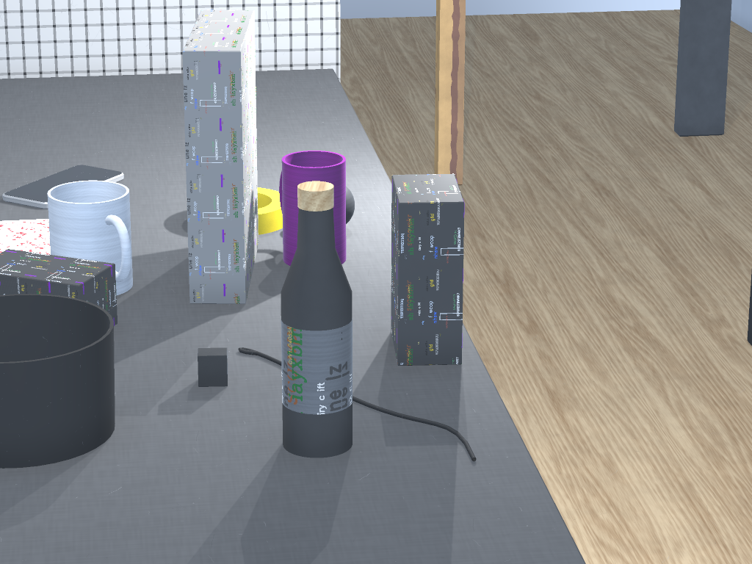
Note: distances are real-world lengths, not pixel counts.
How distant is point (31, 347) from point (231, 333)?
239 millimetres

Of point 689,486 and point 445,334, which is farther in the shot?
point 689,486

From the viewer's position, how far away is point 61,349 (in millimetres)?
1876

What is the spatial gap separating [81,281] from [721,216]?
9.475 ft

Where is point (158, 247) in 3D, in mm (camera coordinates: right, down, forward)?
(-240, -38, 2300)

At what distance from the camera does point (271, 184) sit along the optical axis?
2531mm

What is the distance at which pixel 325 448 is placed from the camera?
176.5 centimetres

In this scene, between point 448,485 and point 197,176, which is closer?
point 448,485

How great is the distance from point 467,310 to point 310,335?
2.376 meters

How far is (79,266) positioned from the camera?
2.038 metres

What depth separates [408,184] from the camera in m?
1.969

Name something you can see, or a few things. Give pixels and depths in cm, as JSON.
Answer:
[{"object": "bottle", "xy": [316, 335], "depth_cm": 173.0}, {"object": "phone", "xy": [41, 186], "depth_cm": 249.1}]

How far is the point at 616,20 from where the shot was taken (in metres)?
6.641

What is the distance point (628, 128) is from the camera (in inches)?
212.09

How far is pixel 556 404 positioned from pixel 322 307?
1.963 m

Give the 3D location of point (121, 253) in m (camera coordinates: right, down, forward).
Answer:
(-0.256, -0.028, 2.101)

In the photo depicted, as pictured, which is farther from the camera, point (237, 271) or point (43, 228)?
point (43, 228)

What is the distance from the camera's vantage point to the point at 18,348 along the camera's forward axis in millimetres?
1880
